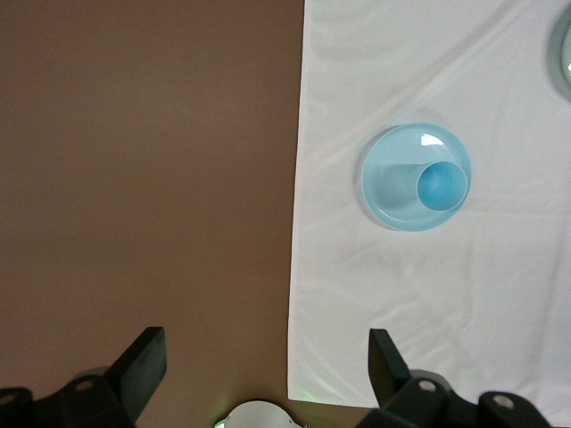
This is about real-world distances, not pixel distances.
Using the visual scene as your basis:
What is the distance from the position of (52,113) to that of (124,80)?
0.144 meters

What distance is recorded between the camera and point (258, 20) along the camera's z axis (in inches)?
21.84

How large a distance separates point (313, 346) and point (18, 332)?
591mm

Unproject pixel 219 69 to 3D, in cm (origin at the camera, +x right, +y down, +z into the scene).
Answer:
(-11.5, -24.6, 57.3)

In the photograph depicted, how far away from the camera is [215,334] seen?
0.673 m

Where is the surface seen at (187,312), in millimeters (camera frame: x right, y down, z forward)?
(-194, 183, 665)

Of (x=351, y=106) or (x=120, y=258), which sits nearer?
(x=351, y=106)

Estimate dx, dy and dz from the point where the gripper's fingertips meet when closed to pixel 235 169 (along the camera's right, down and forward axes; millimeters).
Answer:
(-81, -146, 441)

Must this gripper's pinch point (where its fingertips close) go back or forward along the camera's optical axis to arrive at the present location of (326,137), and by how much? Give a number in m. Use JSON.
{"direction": "forward", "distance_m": 0.423}

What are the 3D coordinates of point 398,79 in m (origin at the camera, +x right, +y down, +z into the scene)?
(0.181, -0.227, 0.565)

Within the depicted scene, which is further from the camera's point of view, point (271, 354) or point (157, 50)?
point (271, 354)

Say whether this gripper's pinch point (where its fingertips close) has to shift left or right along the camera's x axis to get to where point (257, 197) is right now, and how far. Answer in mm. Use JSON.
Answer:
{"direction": "left", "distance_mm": 44}

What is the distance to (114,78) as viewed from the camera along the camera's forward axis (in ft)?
1.908

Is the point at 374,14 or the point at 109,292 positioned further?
the point at 109,292

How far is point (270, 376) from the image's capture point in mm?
688

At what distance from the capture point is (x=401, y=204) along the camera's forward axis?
603 millimetres

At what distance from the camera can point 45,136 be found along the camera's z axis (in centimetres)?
60.6

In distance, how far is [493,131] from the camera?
577 mm

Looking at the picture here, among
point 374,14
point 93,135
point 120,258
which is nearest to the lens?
point 374,14

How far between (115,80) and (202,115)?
0.157 m

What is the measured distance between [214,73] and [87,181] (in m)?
0.299

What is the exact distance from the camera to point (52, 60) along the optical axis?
579mm

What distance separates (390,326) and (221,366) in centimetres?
34.0

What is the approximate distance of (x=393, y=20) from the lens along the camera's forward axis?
0.547 meters

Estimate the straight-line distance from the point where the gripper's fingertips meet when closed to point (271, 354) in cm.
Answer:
55.4

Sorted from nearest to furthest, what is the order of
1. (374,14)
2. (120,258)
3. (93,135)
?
(374,14) → (93,135) → (120,258)

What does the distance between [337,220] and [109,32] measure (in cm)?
49.7
